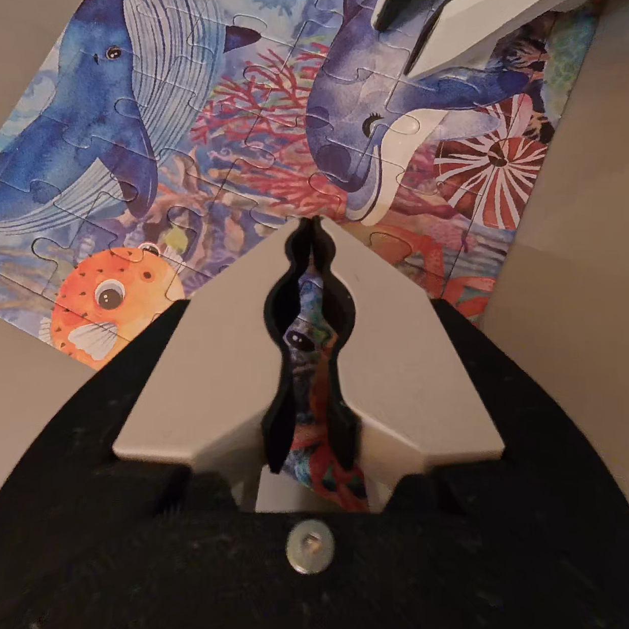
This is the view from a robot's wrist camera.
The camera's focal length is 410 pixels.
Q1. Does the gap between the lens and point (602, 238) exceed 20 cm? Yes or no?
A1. No

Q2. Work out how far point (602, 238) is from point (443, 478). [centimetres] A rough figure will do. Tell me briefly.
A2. The estimated distance from point (443, 478) to point (602, 238) is 12 cm.

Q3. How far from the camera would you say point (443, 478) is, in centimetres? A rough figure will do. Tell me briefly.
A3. The distance between the lens and point (443, 478) is 7 cm.

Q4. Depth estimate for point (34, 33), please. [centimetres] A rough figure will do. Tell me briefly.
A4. From the viewpoint of this photo, point (34, 33) is 18 cm away.

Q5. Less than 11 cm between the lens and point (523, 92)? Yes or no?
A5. No

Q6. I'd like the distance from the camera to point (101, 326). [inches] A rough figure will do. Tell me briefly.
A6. The depth of point (101, 326) is 6 in.

